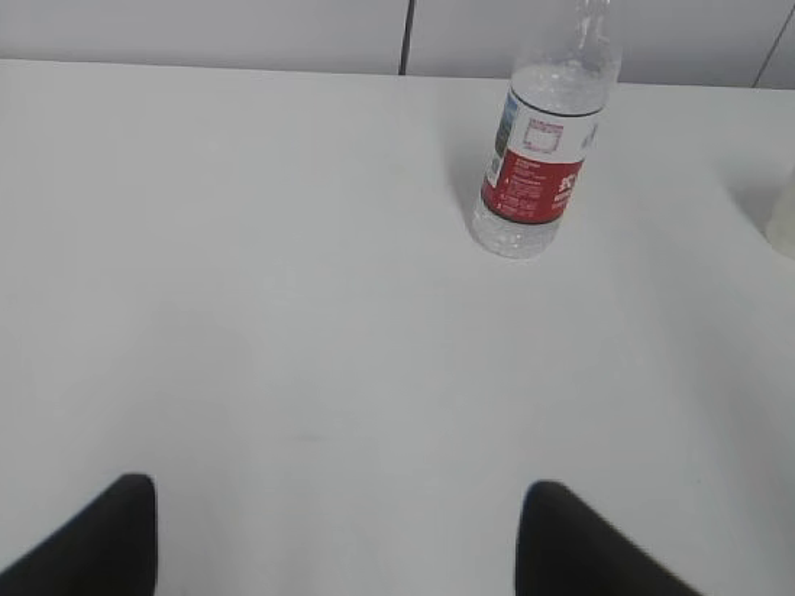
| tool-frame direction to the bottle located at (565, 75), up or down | up |
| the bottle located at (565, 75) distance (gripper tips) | 0.373 meters |
